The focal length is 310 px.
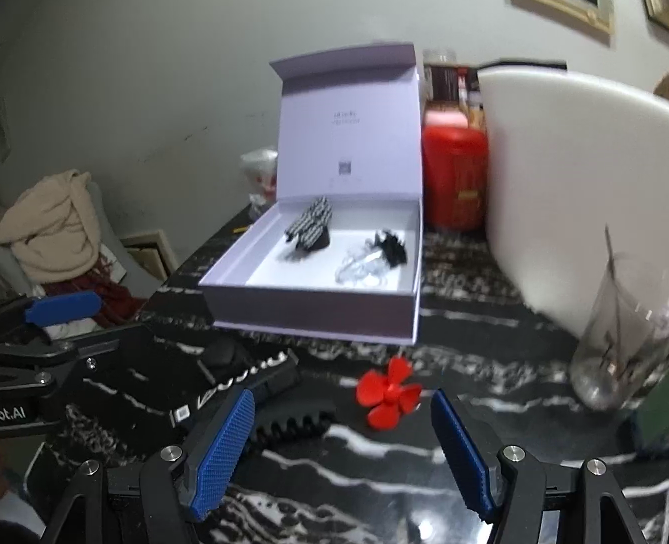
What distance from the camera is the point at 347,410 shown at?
0.226m

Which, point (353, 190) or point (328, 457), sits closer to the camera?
point (328, 457)

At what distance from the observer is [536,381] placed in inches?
8.38

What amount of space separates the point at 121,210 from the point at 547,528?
130.9 centimetres

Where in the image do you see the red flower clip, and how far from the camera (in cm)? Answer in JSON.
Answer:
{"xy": [389, 392], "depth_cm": 20.8}

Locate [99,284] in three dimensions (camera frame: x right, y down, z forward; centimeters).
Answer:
(-71.4, 1.5, 73.9)

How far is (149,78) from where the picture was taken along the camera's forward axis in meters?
0.625

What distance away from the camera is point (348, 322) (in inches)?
11.09

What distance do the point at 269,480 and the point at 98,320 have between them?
33.83 inches

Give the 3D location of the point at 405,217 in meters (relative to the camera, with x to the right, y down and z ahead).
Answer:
(0.103, -0.081, 0.439)

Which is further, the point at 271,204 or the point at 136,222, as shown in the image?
the point at 136,222

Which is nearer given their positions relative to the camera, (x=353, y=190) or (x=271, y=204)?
(x=353, y=190)

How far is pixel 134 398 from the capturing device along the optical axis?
0.835 ft

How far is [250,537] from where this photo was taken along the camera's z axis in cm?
14.3

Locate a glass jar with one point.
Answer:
[621,336]

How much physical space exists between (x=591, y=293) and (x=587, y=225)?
0.062 metres

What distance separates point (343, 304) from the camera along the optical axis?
0.269 meters

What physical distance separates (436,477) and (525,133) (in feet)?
1.063

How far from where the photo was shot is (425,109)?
44.9 centimetres
